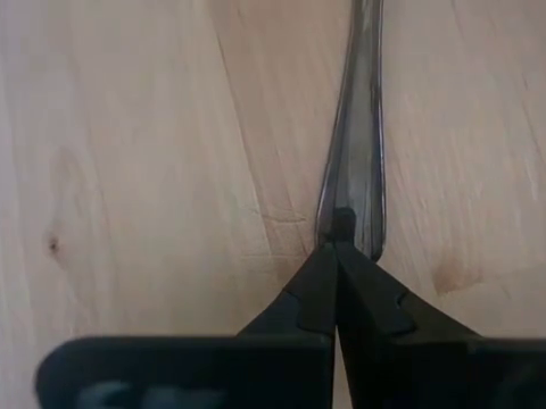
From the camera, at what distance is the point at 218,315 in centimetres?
11.3

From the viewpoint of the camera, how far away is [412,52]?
0.120 meters

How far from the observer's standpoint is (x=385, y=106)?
117 mm

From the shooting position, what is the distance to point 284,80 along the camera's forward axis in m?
0.121

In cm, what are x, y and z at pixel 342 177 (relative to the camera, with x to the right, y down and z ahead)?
(2.2, -0.8, 11.4)

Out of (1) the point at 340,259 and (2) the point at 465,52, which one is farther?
(2) the point at 465,52

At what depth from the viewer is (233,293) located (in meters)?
0.113

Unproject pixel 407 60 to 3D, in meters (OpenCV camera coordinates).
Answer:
(0.045, -0.048, 0.119)

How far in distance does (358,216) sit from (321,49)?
0.187 ft

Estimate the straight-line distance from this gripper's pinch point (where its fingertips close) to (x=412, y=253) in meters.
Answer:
0.023

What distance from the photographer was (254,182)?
0.384 ft

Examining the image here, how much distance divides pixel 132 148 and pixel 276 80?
0.051m

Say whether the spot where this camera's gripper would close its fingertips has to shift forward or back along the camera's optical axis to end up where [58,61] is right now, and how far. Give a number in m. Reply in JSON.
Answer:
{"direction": "forward", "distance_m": 0.020}

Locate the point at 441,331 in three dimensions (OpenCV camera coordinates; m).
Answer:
(0.027, 0.021, 0.058)

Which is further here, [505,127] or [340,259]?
[505,127]

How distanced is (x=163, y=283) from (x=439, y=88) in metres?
0.108

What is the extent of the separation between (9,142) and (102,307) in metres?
0.061

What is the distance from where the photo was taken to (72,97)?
126 mm

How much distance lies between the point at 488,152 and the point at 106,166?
122 millimetres

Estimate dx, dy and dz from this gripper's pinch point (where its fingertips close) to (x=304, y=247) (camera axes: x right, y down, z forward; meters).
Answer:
(-0.010, -0.006, 0.004)

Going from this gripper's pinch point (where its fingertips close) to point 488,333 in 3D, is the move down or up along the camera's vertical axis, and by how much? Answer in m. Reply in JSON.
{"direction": "down", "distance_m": 0.021}

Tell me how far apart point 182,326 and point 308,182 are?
5.8 centimetres

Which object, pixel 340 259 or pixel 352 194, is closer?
pixel 340 259

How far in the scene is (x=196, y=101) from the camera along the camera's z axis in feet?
0.403

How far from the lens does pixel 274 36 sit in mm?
124
